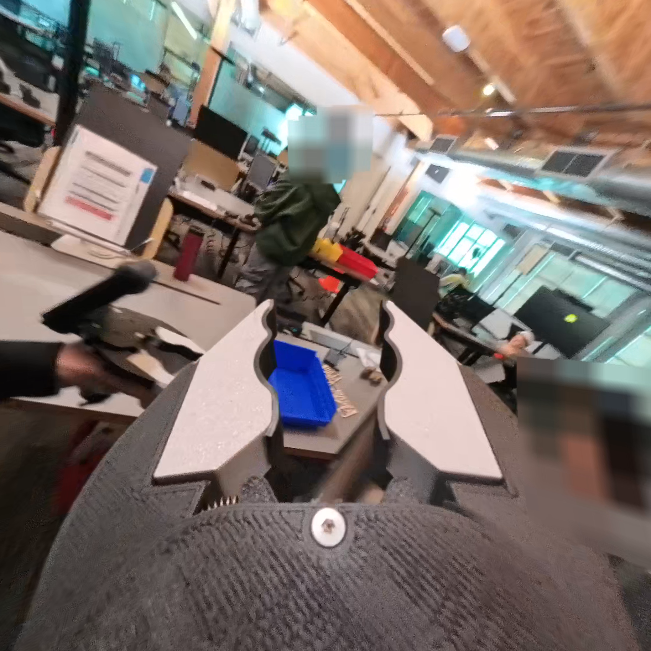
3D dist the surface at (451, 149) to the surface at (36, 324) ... 598.0 cm
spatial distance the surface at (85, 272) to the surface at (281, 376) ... 70.3 cm
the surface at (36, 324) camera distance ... 68.7 cm
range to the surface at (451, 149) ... 496.7 cm
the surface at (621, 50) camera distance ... 215.6 cm
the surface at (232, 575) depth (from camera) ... 4.4 cm
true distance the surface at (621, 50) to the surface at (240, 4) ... 552.2 cm
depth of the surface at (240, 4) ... 479.7 cm
